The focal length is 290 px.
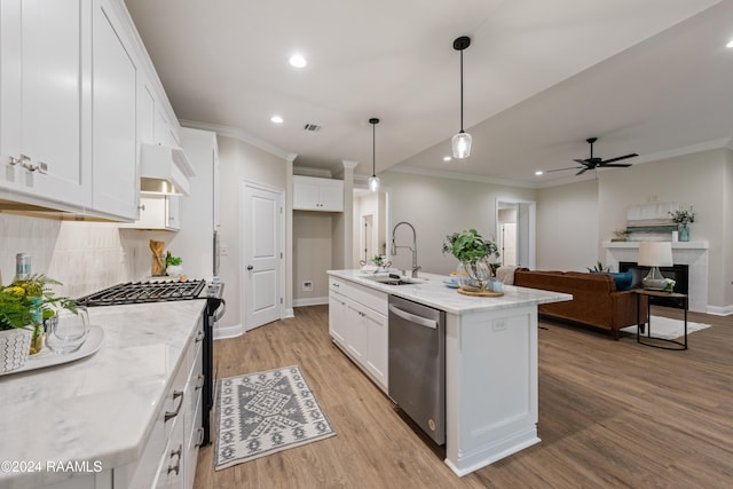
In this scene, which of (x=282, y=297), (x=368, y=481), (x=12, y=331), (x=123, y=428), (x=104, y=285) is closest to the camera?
(x=123, y=428)

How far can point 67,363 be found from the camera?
0.89 m

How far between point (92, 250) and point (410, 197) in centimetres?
543

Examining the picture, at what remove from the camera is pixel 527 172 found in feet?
22.5

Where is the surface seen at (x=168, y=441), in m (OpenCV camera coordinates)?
(-0.60, 0.60, 0.90)

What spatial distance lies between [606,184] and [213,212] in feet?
24.6

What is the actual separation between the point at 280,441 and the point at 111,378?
1.40 m

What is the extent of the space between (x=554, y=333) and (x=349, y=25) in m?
4.20

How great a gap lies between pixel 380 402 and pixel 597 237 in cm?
735

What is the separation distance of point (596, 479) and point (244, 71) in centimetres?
372

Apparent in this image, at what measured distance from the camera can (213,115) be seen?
343 centimetres

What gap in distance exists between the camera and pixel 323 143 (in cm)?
438

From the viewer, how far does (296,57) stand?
7.77 feet

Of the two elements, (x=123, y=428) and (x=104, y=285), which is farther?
(x=104, y=285)

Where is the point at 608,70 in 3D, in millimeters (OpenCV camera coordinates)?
(2274, -1635, 2760)

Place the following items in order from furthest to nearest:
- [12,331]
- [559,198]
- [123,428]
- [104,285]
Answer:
[559,198]
[104,285]
[12,331]
[123,428]

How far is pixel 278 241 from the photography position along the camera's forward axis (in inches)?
183

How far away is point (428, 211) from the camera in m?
6.66

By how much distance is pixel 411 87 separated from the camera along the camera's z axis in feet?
9.29

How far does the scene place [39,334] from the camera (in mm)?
925

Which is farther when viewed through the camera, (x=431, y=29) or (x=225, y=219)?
(x=225, y=219)

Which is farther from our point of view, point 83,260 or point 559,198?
point 559,198

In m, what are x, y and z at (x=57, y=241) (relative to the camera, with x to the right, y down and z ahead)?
(-1.55, -0.02, 1.48)
